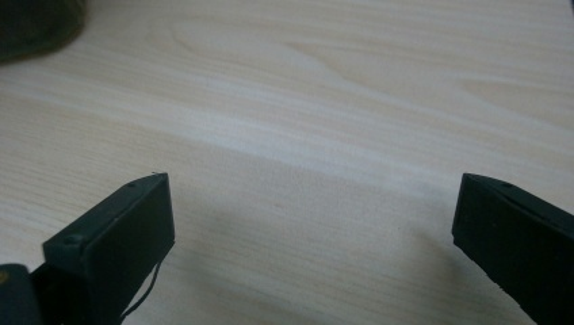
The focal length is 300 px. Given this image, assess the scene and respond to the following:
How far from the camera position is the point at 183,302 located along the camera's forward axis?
9.7 centimetres

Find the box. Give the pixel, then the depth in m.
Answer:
[37,27], 0.162 m

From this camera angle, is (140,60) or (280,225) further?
(140,60)

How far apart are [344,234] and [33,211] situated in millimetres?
120

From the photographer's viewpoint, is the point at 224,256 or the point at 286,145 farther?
the point at 286,145

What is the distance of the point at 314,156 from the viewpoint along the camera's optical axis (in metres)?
0.124

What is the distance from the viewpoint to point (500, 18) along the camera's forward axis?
0.537 ft

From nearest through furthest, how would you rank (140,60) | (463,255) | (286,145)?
(463,255) → (286,145) → (140,60)

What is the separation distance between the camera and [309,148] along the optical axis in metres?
0.126

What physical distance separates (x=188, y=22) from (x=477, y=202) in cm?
16.7

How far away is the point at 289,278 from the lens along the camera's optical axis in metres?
0.101

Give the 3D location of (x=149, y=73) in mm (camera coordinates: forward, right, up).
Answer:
(149, -70, 45)

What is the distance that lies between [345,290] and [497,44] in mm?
150

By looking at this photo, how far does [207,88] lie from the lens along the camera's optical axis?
0.143 meters

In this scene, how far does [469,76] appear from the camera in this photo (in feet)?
0.470

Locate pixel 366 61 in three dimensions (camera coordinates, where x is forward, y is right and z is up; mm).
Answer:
(150, 41, 51)

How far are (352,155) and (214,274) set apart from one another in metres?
0.071

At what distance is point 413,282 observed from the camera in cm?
9.9
